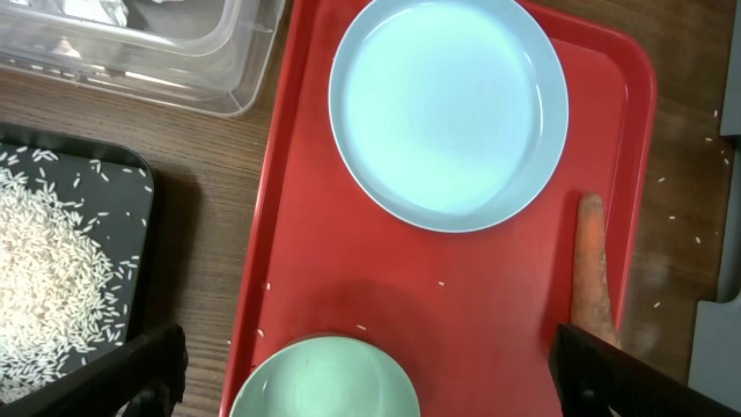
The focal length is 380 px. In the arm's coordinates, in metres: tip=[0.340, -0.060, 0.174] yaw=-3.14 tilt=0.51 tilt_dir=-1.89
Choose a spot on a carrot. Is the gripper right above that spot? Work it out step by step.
Carrot: pixel (591, 311)
Where the gripper would land: (325, 261)
Offset right in the picture ≈ 0.201 m
Offset up in the picture ≈ -0.037 m
Picture right, in the arm's axes = (cos(yaw), sin(yaw)) = (cos(-3.14), sin(-3.14)) = (-1.000, -0.002)
Picture up, in the arm's axes = (-sin(yaw), cos(yaw)) = (0.002, -1.000)
Move = offset right × picture right + offset up × picture up = 0.201 × (-1.000, -0.002) + (-0.037) × (0.002, -1.000) = (-0.201, 0.037) m
Goal = tip + move = (0.340, -0.060) + (-0.201, 0.037) = (0.139, -0.023) m
Length of the move = √((-0.201)² + 0.037²) = 0.204 m
Lined up (within 0.02 m)? 0.204 ≥ 0.02, so no
